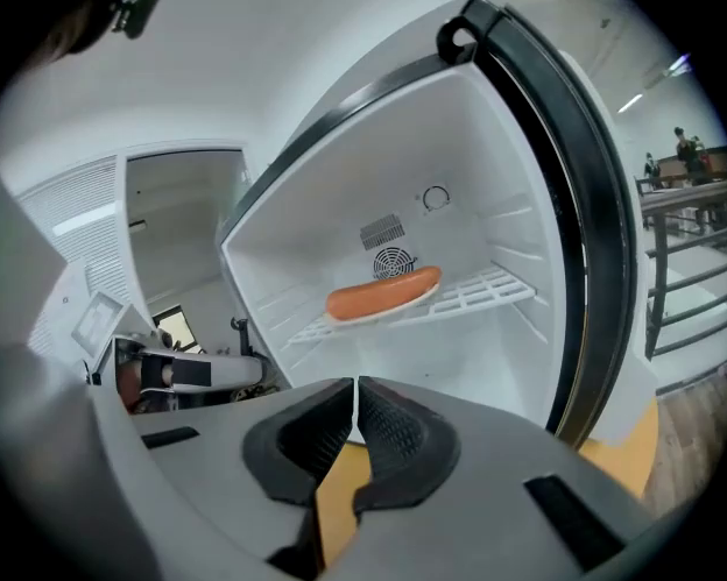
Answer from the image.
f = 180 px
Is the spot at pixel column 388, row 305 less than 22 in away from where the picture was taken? Yes.
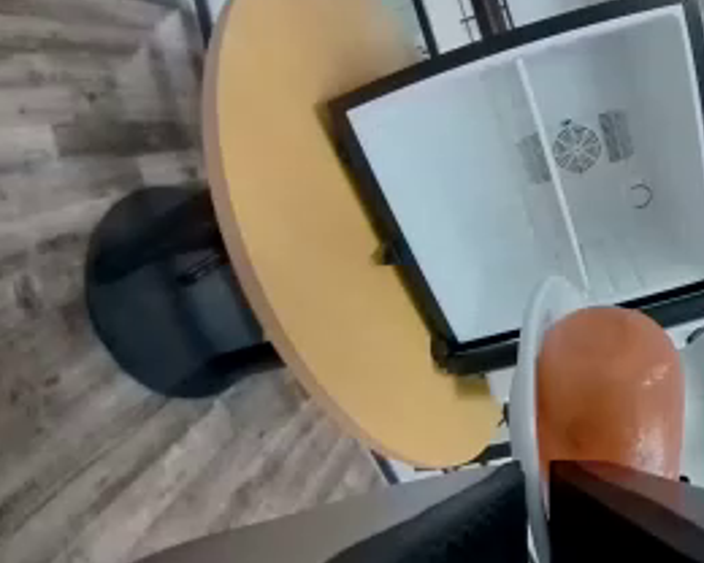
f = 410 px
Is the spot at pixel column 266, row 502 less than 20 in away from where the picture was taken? No.
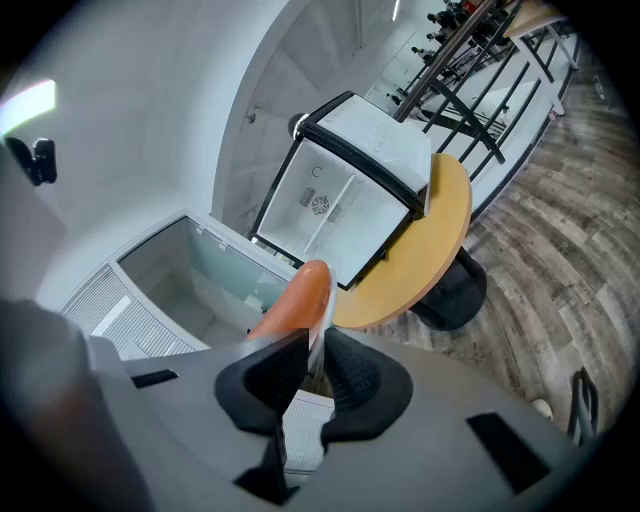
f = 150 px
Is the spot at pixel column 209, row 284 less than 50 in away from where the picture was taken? No.
